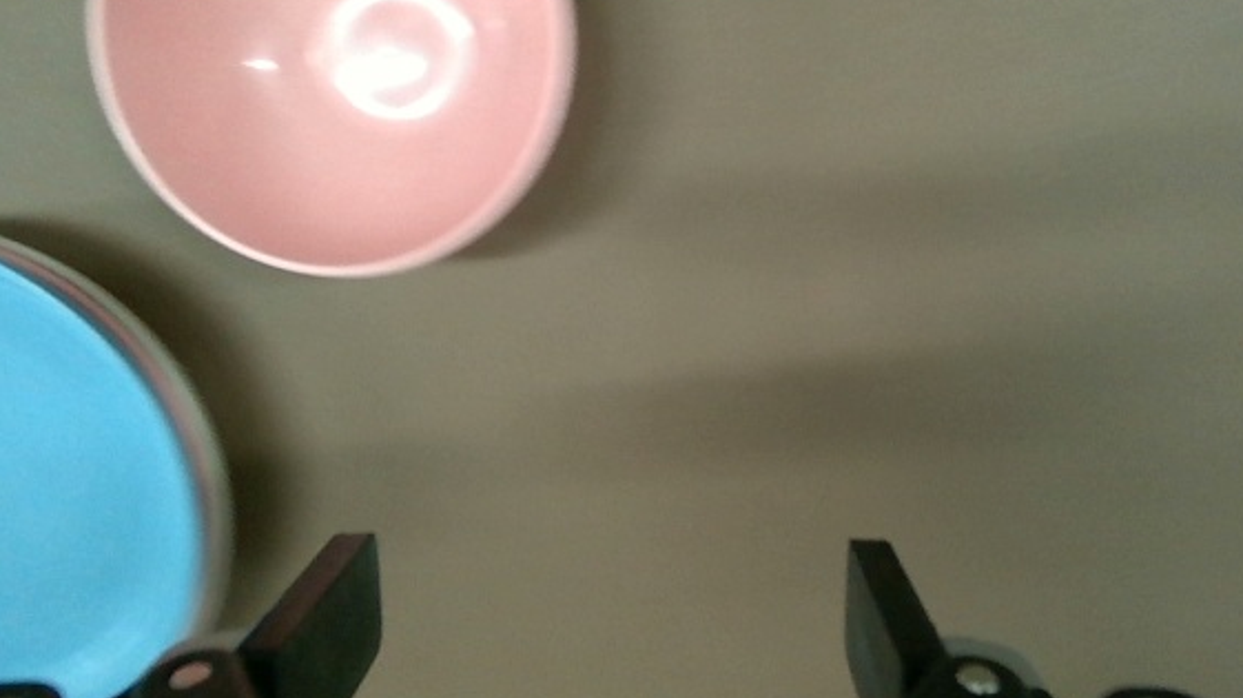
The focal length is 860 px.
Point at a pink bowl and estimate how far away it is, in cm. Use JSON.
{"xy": [329, 18], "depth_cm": 28.2}
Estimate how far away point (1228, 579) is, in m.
0.321
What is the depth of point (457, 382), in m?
0.314
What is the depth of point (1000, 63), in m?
0.295
